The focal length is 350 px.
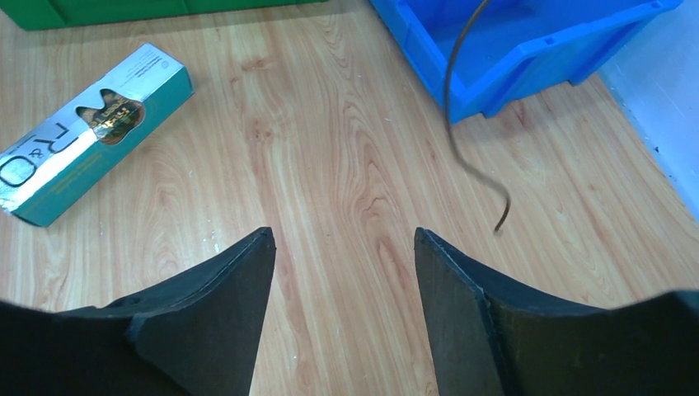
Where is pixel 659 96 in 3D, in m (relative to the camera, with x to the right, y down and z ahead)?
(0.377, -0.119, 0.422)

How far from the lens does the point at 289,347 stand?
0.951 feet

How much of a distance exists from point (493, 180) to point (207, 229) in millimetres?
290

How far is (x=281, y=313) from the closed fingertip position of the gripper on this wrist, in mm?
178

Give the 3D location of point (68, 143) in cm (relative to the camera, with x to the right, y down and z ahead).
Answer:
(-23.2, -4.4, 29.3)

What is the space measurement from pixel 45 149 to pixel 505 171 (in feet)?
1.41

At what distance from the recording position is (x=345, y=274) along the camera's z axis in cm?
31.8

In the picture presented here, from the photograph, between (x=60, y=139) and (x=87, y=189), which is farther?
(x=87, y=189)

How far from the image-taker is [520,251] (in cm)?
34.6

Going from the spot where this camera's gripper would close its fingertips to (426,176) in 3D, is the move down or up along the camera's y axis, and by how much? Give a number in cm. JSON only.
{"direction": "up", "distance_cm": 3.8}

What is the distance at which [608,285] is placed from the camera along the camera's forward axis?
1.123ft

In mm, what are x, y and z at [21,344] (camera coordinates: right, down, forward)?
(-36, 16, 39)

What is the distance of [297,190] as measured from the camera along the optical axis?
1.128 feet

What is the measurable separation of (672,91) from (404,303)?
1.326 feet

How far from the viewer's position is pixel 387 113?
1.280 ft

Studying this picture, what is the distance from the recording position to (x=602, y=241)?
36.0cm

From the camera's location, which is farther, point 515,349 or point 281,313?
point 281,313

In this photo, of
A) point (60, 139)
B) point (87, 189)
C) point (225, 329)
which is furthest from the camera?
point (87, 189)

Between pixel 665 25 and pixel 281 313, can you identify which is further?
pixel 665 25

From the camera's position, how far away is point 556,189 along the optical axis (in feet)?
1.24

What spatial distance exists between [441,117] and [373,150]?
9.2 centimetres

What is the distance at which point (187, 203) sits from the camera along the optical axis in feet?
1.07

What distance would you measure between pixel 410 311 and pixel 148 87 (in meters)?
0.31

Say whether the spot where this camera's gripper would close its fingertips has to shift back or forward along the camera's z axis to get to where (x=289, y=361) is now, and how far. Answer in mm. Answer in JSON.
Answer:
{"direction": "forward", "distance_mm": 137}

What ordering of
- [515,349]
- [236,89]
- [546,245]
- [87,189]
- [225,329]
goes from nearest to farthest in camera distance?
[515,349], [225,329], [87,189], [546,245], [236,89]

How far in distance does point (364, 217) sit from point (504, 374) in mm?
275

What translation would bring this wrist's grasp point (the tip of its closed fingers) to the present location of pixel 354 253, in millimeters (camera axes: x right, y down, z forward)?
(13, 35, 177)
